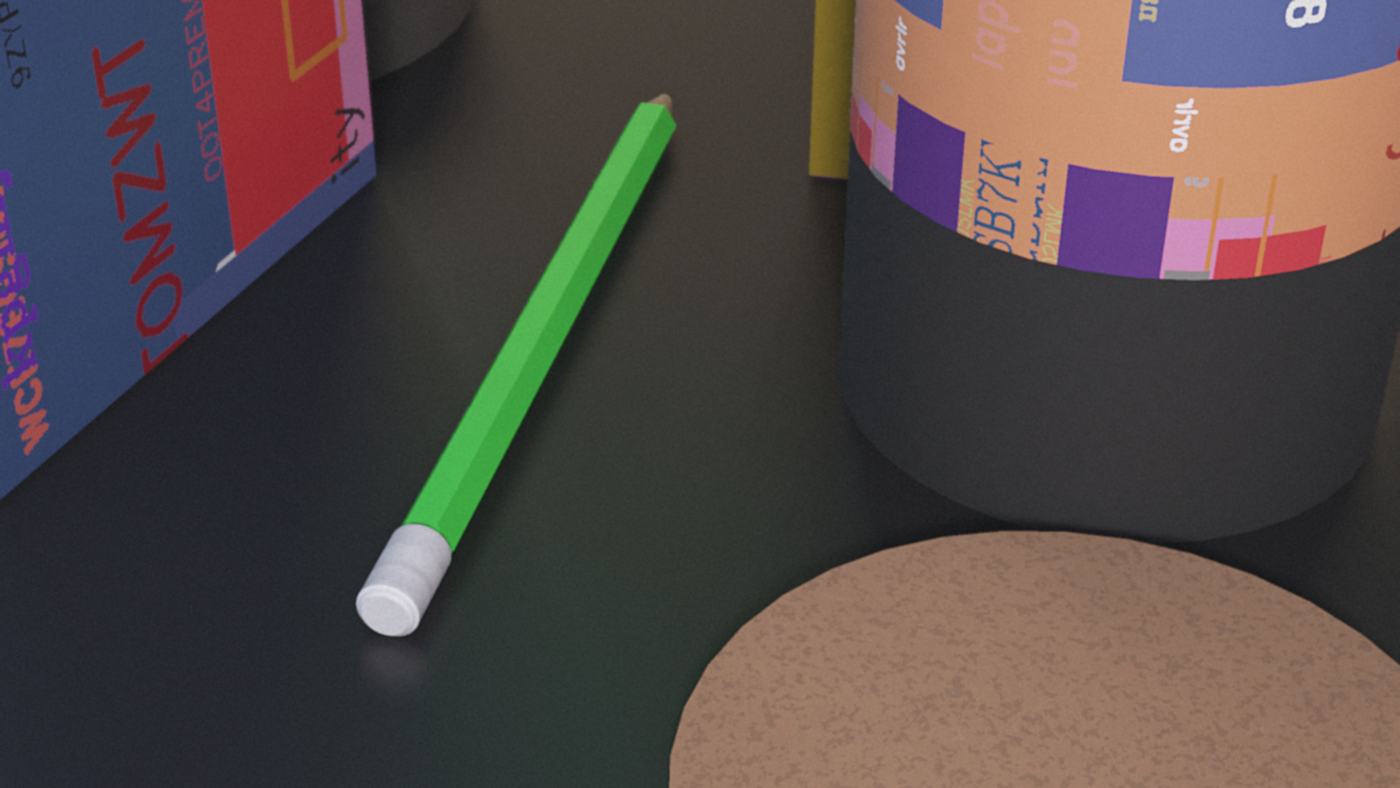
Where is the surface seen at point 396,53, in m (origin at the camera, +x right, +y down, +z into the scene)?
(-0.054, -0.060, 0.396)

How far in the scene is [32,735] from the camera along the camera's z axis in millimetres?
259

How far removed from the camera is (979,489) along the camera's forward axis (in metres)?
0.292

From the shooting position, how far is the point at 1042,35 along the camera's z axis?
254mm

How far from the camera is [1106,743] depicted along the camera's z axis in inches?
9.95

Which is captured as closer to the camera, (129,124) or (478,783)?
(478,783)

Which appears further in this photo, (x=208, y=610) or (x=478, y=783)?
(x=208, y=610)

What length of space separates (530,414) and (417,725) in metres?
0.063

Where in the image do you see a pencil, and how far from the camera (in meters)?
[511, 384], 0.304 meters

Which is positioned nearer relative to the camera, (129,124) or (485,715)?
(485,715)

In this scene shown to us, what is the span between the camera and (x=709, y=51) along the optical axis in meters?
0.405

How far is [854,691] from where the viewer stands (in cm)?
26.0

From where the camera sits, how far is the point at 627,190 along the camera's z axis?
0.351 meters

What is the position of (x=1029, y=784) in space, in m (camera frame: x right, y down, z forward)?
(0.036, 0.043, 0.247)

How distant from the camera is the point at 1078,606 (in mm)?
272

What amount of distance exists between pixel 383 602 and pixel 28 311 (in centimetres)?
6.4

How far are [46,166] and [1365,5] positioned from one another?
6.38 inches

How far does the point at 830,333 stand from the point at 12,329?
4.53 inches
